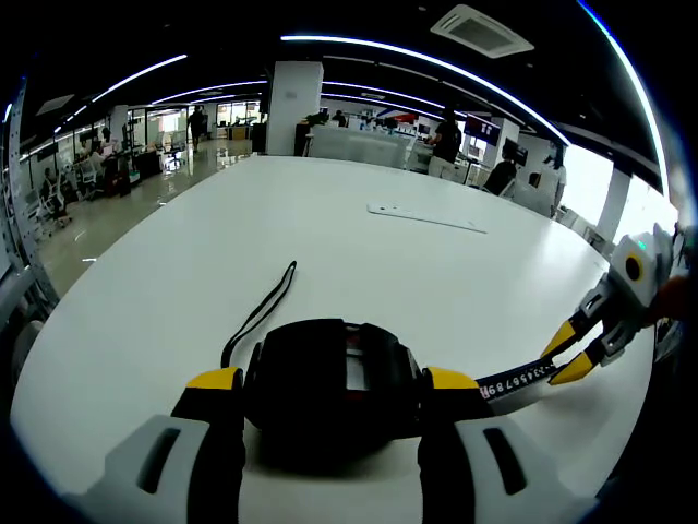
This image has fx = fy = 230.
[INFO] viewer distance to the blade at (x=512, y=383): 0.132 m
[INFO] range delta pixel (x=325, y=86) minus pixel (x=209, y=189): 4.329 m
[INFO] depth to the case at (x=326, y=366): 0.080 m
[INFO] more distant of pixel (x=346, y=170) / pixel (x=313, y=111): pixel (x=313, y=111)
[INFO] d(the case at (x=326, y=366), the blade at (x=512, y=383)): 0.166 m
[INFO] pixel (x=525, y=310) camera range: 0.244 m
